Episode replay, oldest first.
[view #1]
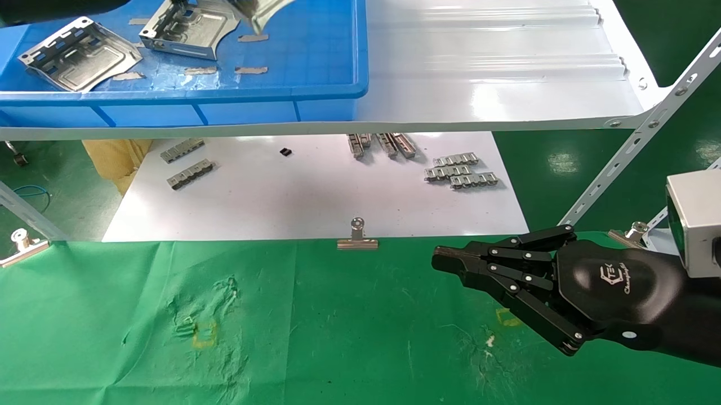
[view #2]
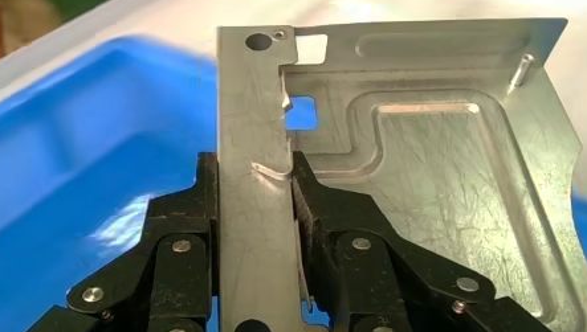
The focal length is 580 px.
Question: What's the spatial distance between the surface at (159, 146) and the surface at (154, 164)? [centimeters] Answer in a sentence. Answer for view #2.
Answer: From the surface at (159, 146) to the surface at (154, 164) it is 1.8 centimeters.

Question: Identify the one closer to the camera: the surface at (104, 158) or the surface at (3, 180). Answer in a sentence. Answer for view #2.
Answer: Comparing the surface at (104, 158) with the surface at (3, 180), the nearer to the camera is the surface at (3, 180).

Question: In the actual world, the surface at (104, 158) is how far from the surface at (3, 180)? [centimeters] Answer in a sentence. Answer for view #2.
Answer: distance from the surface at (104, 158) to the surface at (3, 180) is roughly 6.9 centimeters

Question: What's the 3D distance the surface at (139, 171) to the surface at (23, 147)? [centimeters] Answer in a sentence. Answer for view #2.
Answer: The distance of the surface at (139, 171) from the surface at (23, 147) is about 7.4 centimeters.

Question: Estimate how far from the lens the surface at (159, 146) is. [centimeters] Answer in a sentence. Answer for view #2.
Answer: The distance between the lens and the surface at (159, 146) is 38.3 centimeters.

